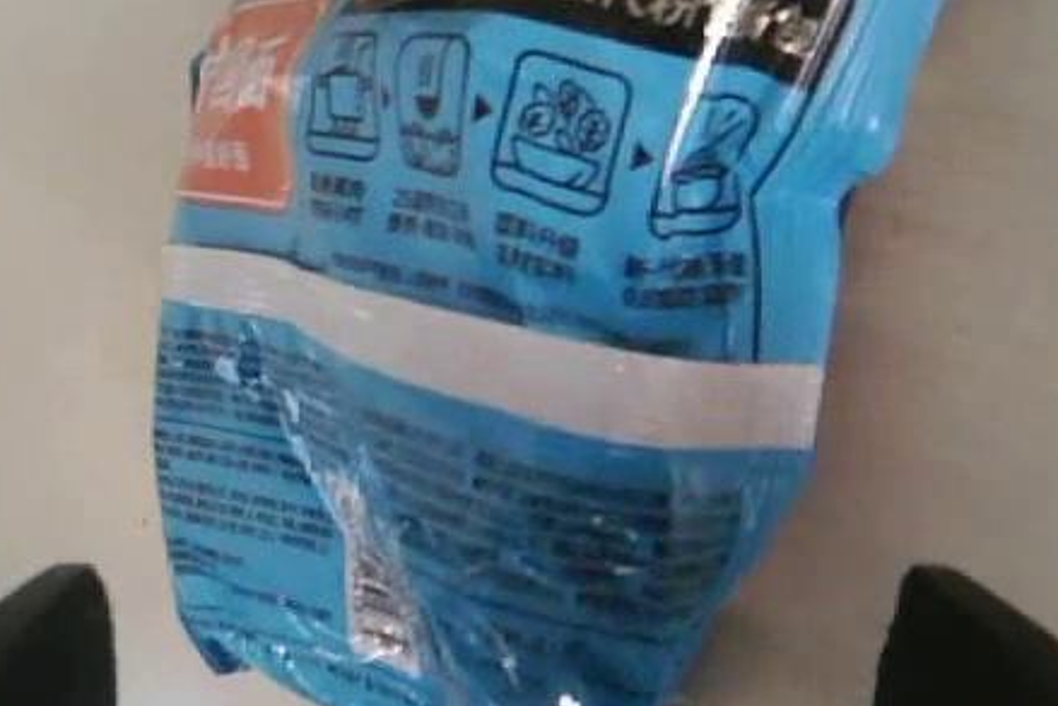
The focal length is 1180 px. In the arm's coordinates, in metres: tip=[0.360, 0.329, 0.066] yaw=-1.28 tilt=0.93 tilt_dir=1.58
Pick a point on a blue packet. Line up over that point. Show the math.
Blue packet: at (504, 249)
Where the gripper would land: (658, 601)
Error right in the image: about -0.017 m
Error up in the image: about 0.040 m
Image right, in the arm's axes = (cos(yaw), sin(yaw)) = (cos(-1.28), sin(-1.28)) = (0.287, -0.958)
Image up, in the arm's axes = (-sin(yaw), cos(yaw)) = (0.958, 0.287)
Move = error right * image right + error up * image up = -0.017 * (0.287, -0.958) + 0.040 * (0.958, 0.287) = (0.033, 0.028) m
Goal = tip + move = (0.360, 0.329) + (0.033, 0.028) = (0.393, 0.357) m
Distance to move = sqrt(0.033^2 + 0.028^2) = 0.043 m
Lined up before moving (within 0.02 m)? 0.043 >= 0.02, so no
